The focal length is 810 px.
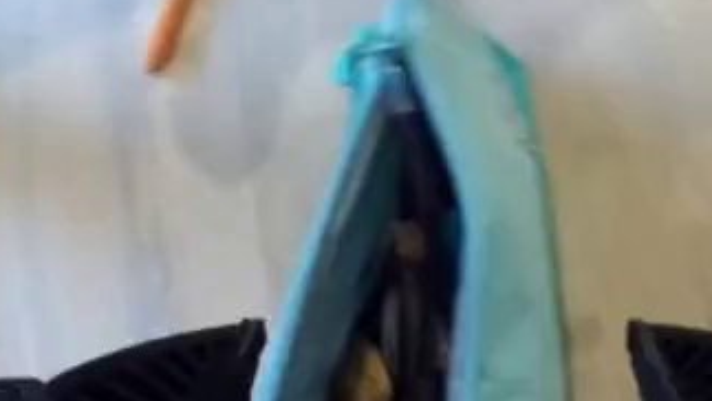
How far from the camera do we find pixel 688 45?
349 mm

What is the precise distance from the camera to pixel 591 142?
0.347 meters

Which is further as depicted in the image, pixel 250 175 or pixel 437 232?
pixel 250 175

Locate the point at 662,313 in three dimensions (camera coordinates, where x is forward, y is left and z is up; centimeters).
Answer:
(31.7, -12.5, -4.6)

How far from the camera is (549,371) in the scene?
0.274 meters

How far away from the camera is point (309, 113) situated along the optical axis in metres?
0.391

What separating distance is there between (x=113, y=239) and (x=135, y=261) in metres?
0.017

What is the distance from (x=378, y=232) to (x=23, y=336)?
196mm

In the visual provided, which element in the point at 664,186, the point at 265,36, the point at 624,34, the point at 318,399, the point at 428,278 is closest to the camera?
the point at 318,399

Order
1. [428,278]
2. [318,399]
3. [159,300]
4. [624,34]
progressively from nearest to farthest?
[318,399] < [428,278] < [624,34] < [159,300]

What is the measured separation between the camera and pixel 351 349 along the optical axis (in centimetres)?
31.0

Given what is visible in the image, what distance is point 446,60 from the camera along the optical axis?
11.19 inches

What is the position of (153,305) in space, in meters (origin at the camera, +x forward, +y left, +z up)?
(0.382, 0.093, -0.049)

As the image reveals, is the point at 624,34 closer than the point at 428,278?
No

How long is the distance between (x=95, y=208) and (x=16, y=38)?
4.46 inches

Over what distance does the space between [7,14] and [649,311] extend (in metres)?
0.365

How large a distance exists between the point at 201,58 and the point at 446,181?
0.592 ft

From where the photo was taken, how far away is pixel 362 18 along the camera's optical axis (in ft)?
1.309

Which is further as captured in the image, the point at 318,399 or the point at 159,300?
the point at 159,300

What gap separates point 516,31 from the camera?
0.374 m

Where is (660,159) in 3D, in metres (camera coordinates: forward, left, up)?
(0.336, -0.130, 0.018)

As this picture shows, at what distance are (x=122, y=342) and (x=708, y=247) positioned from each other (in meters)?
0.263

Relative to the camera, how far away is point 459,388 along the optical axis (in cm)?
24.6
